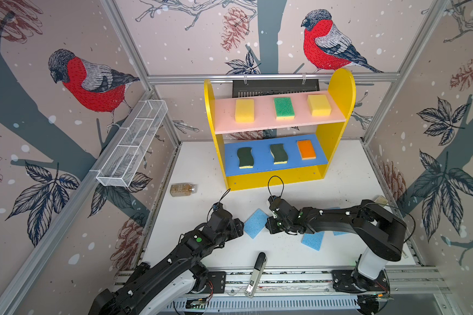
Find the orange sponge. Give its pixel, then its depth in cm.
(307, 151), 96.7 cm
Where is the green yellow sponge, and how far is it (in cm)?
(284, 111), 73.9 cm
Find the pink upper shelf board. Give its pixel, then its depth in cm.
(264, 113), 75.8 cm
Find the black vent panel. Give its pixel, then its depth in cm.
(241, 88), 95.6 cm
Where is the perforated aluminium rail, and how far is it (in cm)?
(330, 303), 70.5 cm
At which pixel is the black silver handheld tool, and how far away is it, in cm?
(260, 265), 74.4 cm
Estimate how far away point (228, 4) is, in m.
0.76
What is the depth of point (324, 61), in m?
0.92
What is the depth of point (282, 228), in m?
0.75
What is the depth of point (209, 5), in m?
0.76
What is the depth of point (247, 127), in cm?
70.7
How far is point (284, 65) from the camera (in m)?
0.94
